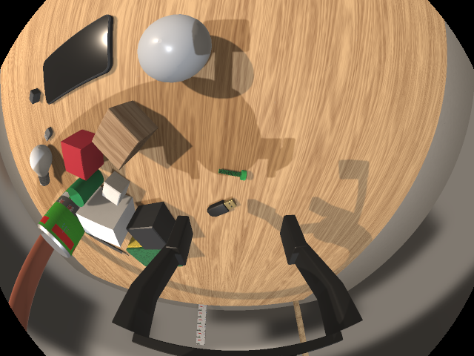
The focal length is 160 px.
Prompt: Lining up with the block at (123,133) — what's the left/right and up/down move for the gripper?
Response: 3.7 in left / 3.0 in up

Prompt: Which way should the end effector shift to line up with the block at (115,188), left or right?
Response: left

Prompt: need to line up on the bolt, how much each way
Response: 0.0 in left / 0.6 in up

